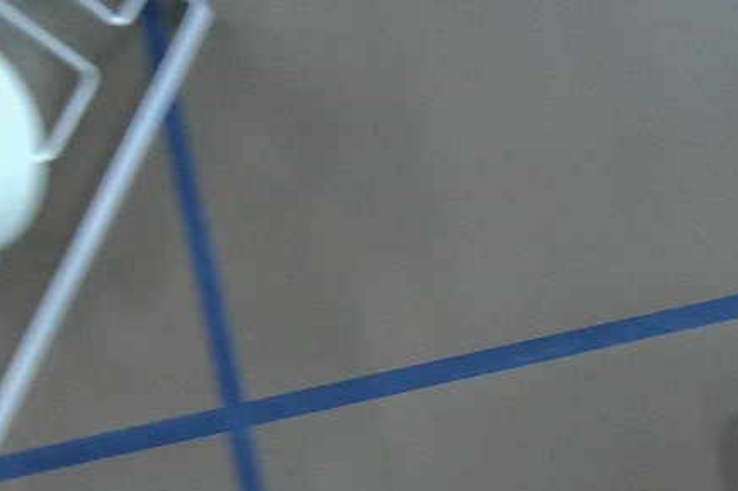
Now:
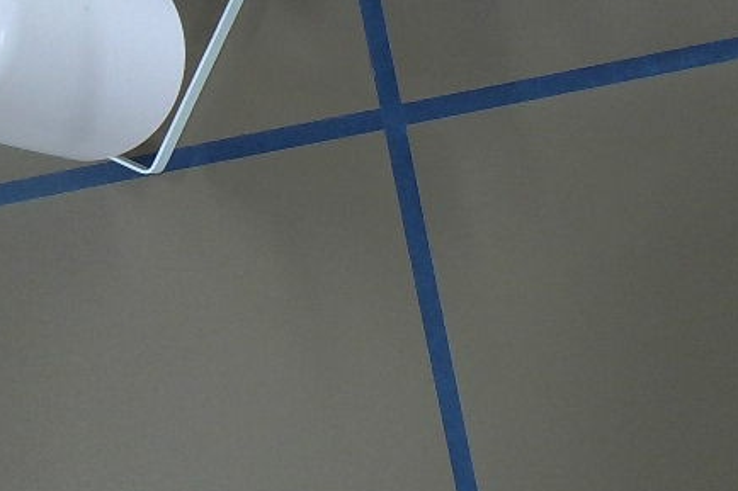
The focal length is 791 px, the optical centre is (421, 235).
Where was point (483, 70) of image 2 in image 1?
[336, 363]
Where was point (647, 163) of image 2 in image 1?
[521, 465]
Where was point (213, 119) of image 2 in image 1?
[33, 424]
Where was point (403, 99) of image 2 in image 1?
[248, 397]
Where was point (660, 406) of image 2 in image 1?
out of view
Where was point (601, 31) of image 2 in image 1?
[462, 319]
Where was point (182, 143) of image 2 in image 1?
out of view
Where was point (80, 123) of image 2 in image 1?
out of view
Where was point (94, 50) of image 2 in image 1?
out of view
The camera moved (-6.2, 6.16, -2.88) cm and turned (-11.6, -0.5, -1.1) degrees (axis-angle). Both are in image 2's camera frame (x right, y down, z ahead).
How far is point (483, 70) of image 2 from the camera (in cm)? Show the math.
Same point in image 1: (336, 363)
Lens distortion: small
Without the rotation = (336, 363) rotated by (11.6, 0.5, 1.1) degrees = (343, 200)
Parallax in x = 343 - 483 = -140 px
Pixels from centre = 343 - 421 = -78 px
Depth = (focal length * move right - pixels from centre * move ahead) / parallax = (791 * (-6.2) - (-78) * (-2.88)) / (-140) = (-4904.2 - 224.64) / (-140) = -5128.84 / (-140) = 36.6 cm
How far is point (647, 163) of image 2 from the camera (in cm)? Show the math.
Same point in image 1: (521, 465)
Lens distortion: small
Without the rotation = (521, 465) rotated by (11.6, 0.5, 1.1) degrees = (521, 301)
Parallax in y = 301 - 163 = 138 px
Pixels from centre = 301 - 235 = 66 px
Depth = (focal length * move down - pixels from centre * move ahead) / parallax = (791 * 6.16 - 66 * (-2.88)) / 138 = (4872.56 - (-190.08)) / 138 = 5062.64 / 138 = 36.7 cm
